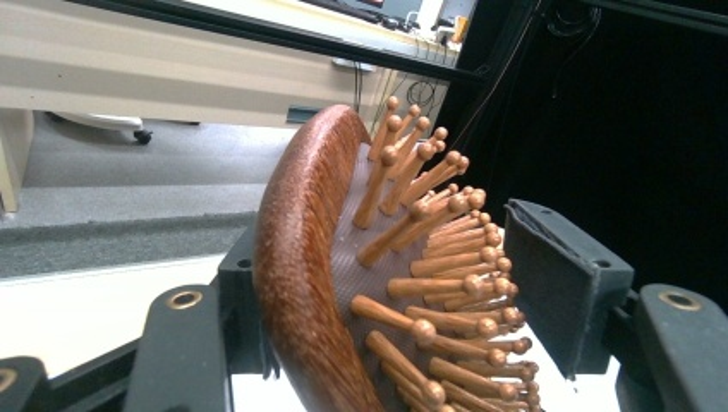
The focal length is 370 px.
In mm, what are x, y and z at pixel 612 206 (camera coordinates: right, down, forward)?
(791, 3, 1185)

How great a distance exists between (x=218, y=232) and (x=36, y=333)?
107.0cm

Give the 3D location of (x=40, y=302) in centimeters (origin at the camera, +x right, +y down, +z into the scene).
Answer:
(-22.7, 6.8, 25.9)

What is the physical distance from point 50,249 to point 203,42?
0.71m

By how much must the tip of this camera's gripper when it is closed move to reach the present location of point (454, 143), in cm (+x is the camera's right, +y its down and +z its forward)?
(31.3, -23.4, 123.8)

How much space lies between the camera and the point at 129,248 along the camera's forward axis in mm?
1097

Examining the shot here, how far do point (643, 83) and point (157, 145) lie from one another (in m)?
1.79

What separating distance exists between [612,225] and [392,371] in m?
1.36

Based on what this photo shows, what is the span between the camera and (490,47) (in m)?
1.22

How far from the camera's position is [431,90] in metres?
1.56

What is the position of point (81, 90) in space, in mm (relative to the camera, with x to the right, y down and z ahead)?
(-776, -317, 1010)

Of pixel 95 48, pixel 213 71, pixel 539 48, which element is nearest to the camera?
pixel 95 48

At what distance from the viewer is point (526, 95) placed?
1.31 m

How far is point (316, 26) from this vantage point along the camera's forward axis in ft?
3.87

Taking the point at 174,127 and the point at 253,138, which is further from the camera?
the point at 253,138

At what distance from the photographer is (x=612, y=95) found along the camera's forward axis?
1152 millimetres

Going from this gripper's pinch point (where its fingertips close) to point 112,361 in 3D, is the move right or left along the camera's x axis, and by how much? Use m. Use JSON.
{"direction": "left", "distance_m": 0.057}

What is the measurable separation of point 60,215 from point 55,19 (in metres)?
0.56

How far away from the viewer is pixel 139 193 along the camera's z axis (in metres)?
1.31

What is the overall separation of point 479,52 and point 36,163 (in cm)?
155.5

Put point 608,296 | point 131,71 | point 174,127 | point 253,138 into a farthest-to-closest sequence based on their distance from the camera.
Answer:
1. point 253,138
2. point 174,127
3. point 131,71
4. point 608,296

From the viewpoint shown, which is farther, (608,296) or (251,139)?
(251,139)

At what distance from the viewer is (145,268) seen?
31.3 cm

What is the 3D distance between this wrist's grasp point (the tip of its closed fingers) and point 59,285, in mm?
291

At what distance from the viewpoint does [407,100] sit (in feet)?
5.07

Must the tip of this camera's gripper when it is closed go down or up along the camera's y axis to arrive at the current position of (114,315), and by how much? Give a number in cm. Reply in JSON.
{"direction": "down", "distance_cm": 7.2}

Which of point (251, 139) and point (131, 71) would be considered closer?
point (131, 71)
